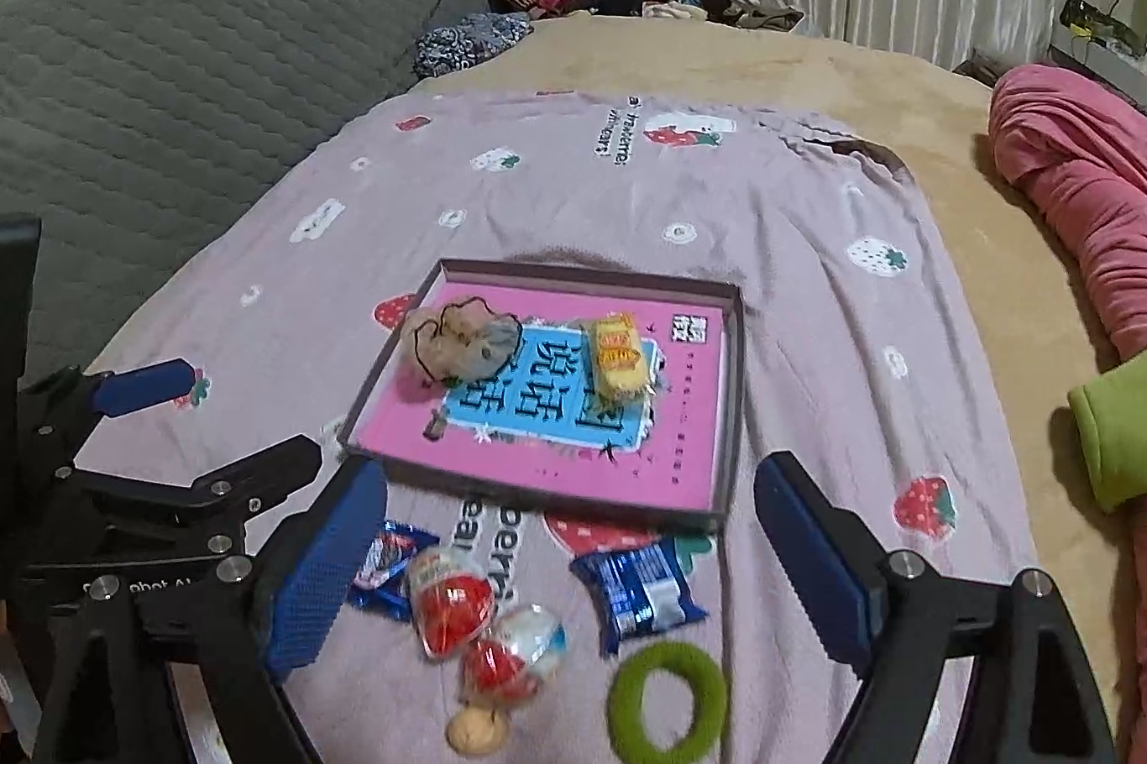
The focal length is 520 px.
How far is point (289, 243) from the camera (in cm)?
61.8
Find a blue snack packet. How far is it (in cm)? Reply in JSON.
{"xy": [641, 592], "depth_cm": 28.4}
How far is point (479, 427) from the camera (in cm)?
41.2
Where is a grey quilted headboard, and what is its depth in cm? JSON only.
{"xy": [235, 28], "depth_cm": 67.2}
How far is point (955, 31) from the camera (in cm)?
180.2
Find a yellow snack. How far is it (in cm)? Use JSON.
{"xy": [618, 350], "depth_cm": 42.2}
